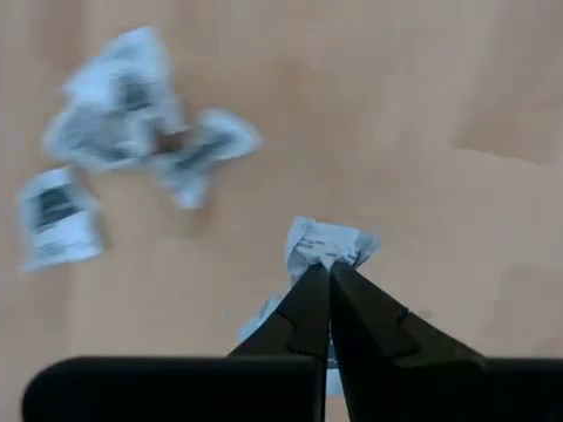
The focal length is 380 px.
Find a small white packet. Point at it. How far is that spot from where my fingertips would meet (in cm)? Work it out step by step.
Where the fingertips would meet: pixel (327, 277), depth ≈ 10.9 cm
Small white packet: pixel (61, 239), depth ≈ 20.7 cm
Ahead = object depth − fingertip depth = 20.7 − 10.9 = 9.8 cm
Right of the fingertips ≈ -13.7 cm
Down from the fingertips ≈ -0.4 cm
Total distance = √(ahead² + right² + down²) = √(9.8² + (-13.7)² + (-0.4)²) = 16.8 cm
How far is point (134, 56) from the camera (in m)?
0.178
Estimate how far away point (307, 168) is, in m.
0.189
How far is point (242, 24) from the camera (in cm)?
17.4
